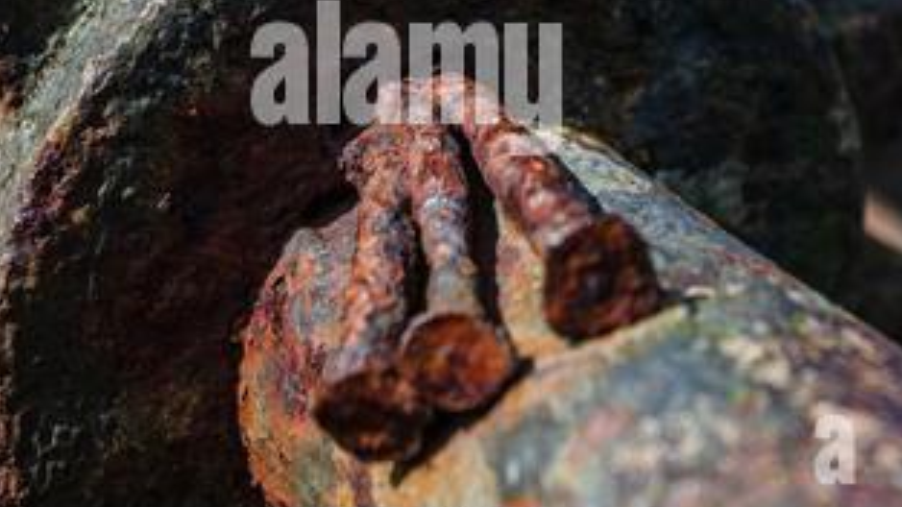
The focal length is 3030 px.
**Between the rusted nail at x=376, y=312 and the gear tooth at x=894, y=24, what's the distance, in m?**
0.211 meters

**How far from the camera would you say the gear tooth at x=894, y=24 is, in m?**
0.613 meters

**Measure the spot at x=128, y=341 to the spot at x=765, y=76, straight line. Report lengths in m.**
0.124 meters

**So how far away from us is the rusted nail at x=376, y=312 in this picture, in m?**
0.435 meters

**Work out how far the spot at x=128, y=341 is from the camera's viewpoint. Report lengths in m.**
0.499 meters

